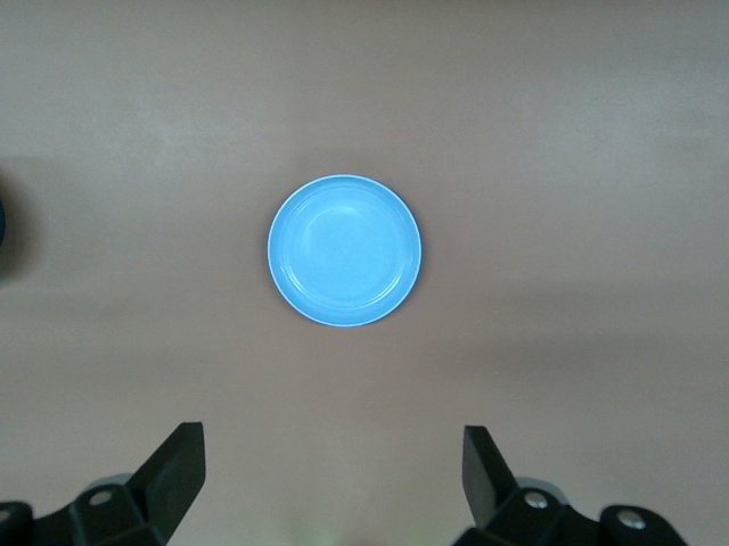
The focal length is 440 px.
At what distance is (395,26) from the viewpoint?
0.541m

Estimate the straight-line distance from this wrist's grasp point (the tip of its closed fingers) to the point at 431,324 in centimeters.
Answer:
45.4

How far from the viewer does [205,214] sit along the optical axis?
0.584m

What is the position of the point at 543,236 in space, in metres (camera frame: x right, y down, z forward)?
(0.235, -0.052, 0.584)

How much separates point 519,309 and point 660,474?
0.333 metres

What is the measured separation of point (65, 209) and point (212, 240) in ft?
0.659

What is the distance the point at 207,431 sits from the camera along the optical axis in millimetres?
639

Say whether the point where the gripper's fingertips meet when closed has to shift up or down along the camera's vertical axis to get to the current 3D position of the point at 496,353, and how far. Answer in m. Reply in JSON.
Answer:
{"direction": "down", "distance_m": 0.050}

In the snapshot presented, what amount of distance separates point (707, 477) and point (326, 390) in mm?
572

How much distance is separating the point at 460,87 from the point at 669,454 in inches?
23.60

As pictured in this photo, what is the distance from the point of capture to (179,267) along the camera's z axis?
1.958ft

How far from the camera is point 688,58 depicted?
545 millimetres

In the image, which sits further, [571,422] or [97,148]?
[571,422]

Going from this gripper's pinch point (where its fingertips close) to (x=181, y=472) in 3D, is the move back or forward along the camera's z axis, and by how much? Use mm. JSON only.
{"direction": "back", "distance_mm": 32}

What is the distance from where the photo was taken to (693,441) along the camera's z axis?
631mm

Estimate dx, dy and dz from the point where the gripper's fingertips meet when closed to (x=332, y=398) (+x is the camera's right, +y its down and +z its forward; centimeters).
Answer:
(-3.9, 11.7, 46.4)

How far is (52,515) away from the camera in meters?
0.108

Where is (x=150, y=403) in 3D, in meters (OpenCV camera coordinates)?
(-0.312, 0.186, 0.632)

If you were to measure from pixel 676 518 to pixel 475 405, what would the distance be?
1.161 ft

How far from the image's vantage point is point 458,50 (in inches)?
21.48

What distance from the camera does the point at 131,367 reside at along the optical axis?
24.52 inches

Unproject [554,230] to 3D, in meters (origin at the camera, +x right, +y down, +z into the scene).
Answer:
(0.248, -0.059, 0.583)

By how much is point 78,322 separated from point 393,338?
0.442 meters

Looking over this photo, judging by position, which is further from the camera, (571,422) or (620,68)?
(571,422)
